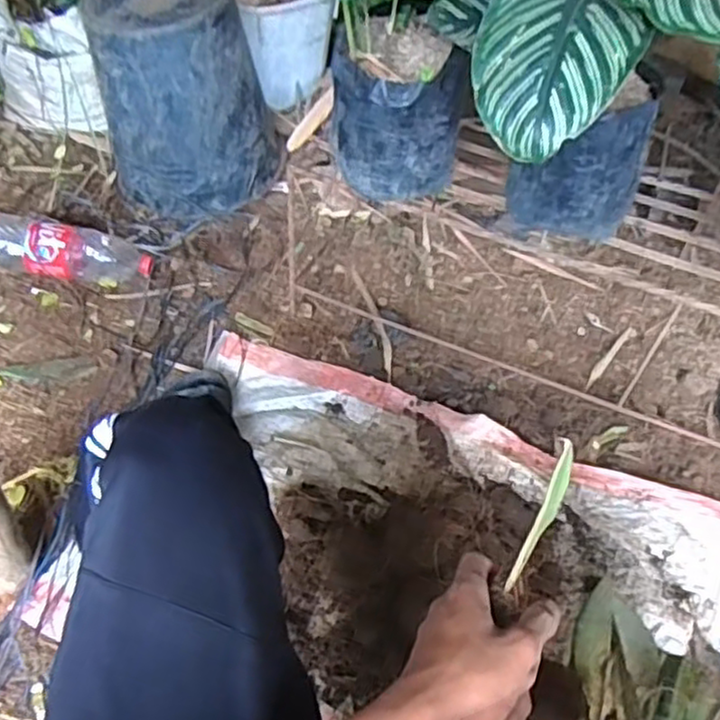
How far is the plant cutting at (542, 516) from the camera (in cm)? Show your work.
Edge pixels: (571, 441), (508, 594)
Actual size ≈ 10.9 cm
Size in the image = √((571 - 508)² + (594 - 441)²) = 165 px
Focal length ≈ 710 px
Depth = focal length · actual size / size in the image = 710 · 10.9 / 165 = 46.9 cm
